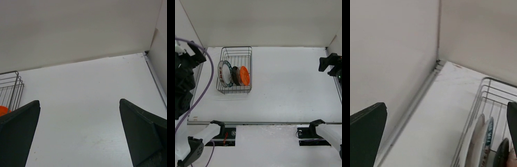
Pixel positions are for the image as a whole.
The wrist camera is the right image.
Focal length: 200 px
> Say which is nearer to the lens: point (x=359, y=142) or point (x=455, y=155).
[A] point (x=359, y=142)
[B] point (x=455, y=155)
[A] point (x=359, y=142)
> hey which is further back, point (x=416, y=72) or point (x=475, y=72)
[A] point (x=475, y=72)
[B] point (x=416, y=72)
[A] point (x=475, y=72)
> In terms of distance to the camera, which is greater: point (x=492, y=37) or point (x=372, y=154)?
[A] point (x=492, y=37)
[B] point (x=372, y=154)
[A] point (x=492, y=37)
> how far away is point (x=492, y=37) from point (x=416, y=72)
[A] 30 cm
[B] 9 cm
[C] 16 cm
[A] 30 cm
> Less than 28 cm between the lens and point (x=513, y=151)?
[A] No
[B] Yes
[A] No
